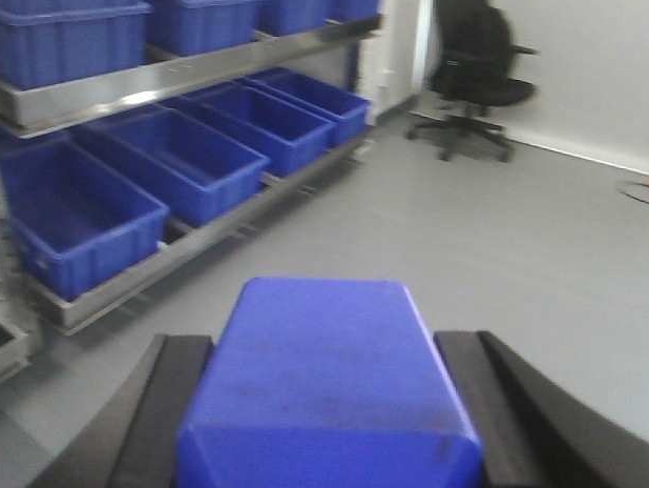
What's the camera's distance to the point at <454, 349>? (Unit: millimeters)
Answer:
104 millimeters
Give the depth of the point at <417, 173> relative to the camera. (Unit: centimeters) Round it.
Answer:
274 centimeters
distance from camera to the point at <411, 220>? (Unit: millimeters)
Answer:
2280 millimeters
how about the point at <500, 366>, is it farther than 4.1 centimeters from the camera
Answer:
yes
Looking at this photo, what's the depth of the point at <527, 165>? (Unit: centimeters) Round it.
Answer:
294 centimeters
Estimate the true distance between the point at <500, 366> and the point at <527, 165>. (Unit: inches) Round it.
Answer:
122 inches
